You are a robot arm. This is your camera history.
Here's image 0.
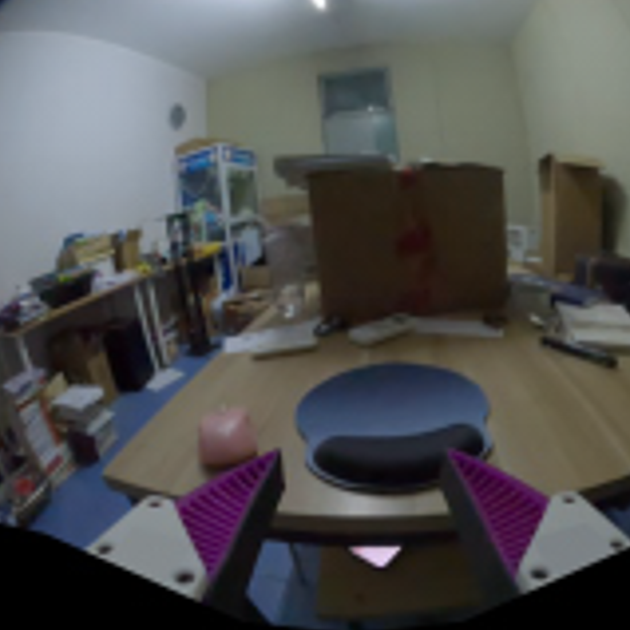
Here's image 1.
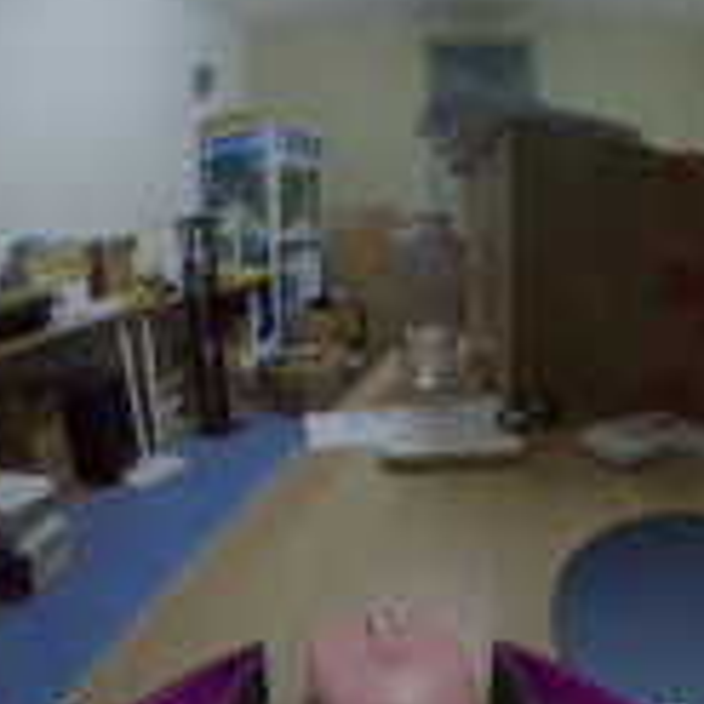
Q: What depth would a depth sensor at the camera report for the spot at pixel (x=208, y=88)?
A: Roughly 3.456 metres from the viewpoint.
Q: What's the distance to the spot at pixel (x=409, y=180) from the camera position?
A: I'd say 3.800 metres.
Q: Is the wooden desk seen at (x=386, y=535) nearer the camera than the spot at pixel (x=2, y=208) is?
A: yes
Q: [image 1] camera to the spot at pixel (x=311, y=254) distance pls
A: I'd say 3.828 metres.
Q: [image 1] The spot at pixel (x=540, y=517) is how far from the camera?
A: I'd say 0.298 metres.
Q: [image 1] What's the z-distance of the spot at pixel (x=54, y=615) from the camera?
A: Depth: 1.097 metres.
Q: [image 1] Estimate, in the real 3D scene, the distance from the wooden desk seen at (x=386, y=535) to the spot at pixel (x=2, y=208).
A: Straight line: 2.458 metres.
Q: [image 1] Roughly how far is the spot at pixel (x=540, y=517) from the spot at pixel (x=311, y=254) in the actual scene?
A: That's roughly 3.660 metres.
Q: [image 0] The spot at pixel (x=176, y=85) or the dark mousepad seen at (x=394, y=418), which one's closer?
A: It looks like the dark mousepad seen at (x=394, y=418) is nearer.
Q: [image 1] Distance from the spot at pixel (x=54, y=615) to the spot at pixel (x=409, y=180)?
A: Best guess: 3.651 metres.
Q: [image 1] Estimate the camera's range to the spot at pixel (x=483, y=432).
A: The camera is 0.447 metres from the spot at pixel (x=483, y=432).
